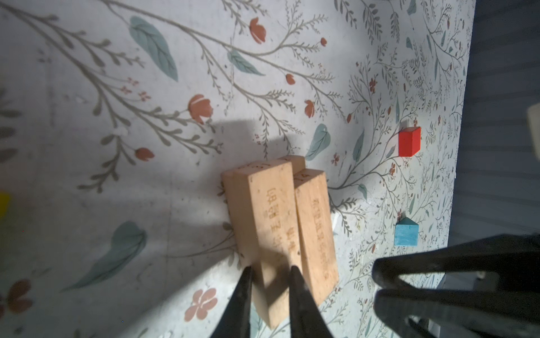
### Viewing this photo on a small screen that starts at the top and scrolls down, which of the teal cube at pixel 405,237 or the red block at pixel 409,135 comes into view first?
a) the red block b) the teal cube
a) the red block

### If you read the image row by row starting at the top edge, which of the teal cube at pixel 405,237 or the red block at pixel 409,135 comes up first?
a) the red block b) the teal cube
a) the red block

